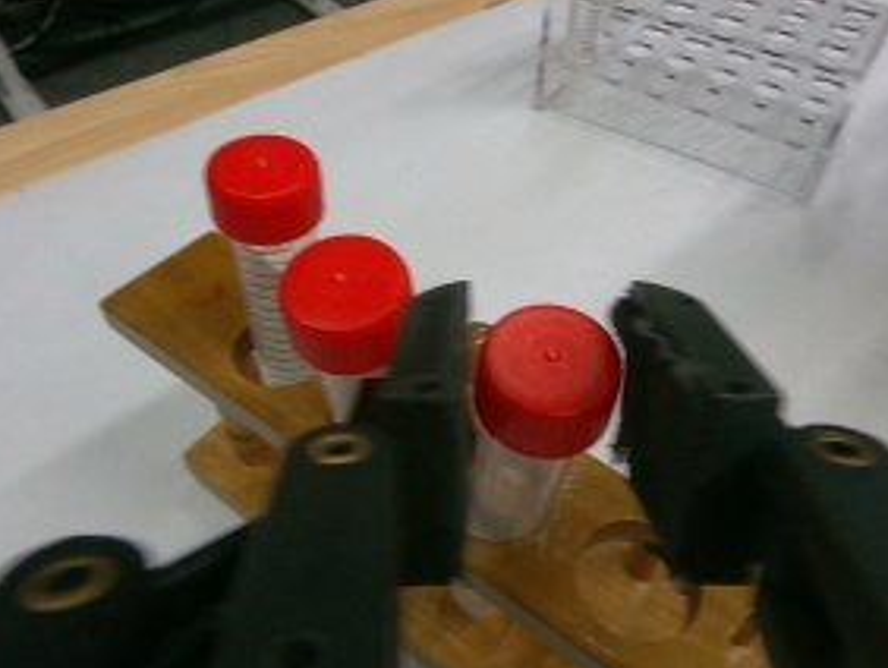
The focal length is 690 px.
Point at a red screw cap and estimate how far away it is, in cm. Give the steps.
Position in the image: (347, 278)
Opposite edges: (346, 237), (346, 373)
Apparent size = 373 - 237 = 136 px
True size ~ 2.0 cm
Depth = focal length * true size / apparent size = 690 * 2.0 / 136 = 10.1 cm
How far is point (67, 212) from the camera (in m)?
0.315
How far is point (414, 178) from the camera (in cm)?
34.0
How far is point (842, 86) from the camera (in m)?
0.292
